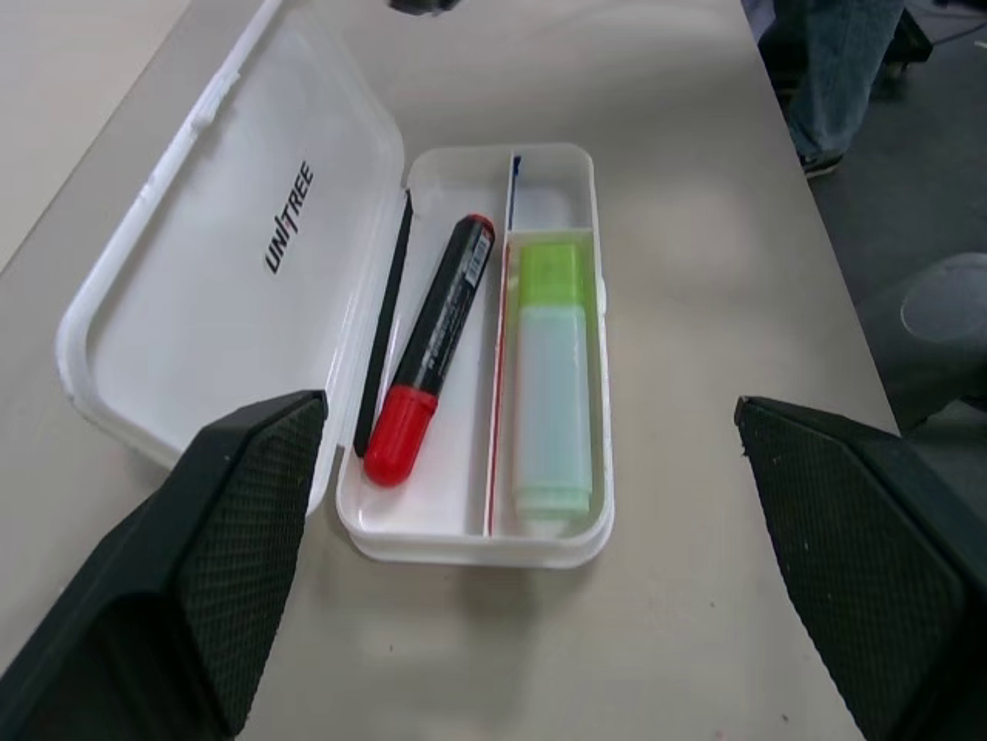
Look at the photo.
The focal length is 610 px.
Test: the red marker at (412,394) width greater than 3 centimeters? No.
Is the width of the lime-green cap at (549,263) above 5 centimeters? No.
